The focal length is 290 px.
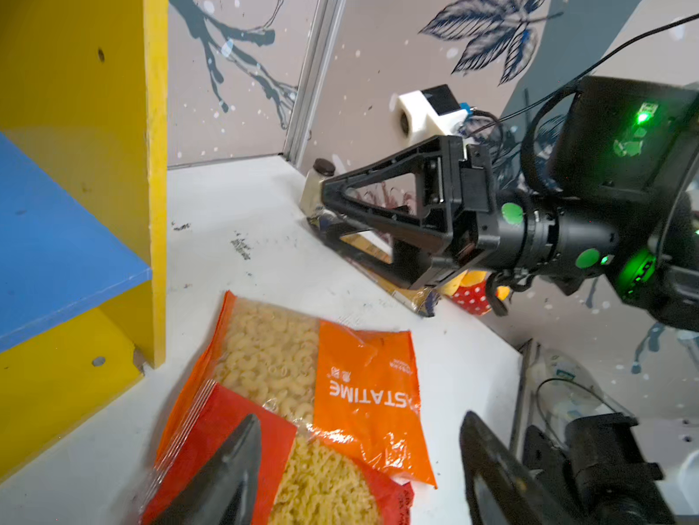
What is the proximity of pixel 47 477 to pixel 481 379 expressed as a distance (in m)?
0.517

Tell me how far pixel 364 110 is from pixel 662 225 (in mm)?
597

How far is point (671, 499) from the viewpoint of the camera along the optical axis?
245 millimetres

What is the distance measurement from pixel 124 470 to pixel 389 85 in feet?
2.234

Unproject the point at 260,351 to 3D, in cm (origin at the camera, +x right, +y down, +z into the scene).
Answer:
(-9.9, 9.3, 33.3)

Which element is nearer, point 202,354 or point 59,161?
point 59,161

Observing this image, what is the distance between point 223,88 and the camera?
580mm

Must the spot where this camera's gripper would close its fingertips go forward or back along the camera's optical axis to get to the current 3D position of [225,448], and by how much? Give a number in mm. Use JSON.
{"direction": "back", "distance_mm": 17}

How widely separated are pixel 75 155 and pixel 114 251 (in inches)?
2.74

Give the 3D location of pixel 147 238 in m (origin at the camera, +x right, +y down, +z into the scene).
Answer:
(-0.144, -0.016, 0.216)

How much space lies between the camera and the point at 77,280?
0.204 m

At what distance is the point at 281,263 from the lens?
0.495m

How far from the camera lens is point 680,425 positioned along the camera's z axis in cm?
27.1

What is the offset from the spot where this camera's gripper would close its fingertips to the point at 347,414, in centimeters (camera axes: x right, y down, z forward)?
(-0.5, 10.2, 22.1)

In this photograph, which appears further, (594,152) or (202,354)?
(202,354)

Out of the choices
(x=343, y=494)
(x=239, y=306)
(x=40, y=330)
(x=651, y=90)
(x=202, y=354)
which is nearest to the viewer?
(x=651, y=90)

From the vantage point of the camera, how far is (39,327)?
0.601ft

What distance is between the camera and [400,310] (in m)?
0.526

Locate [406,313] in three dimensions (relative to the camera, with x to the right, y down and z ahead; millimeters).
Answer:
(102, 85, 526)

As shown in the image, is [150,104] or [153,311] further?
[153,311]

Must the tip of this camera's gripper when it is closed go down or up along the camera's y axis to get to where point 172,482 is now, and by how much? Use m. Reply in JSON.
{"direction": "down", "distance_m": 0.113}

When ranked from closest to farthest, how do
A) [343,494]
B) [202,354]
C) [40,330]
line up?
[40,330], [343,494], [202,354]

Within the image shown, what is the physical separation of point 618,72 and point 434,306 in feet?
1.399

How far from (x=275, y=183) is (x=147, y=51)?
0.523m

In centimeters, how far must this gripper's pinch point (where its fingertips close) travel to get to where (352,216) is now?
10.8

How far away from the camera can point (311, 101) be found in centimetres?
72.9

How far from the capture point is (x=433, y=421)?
39.7cm
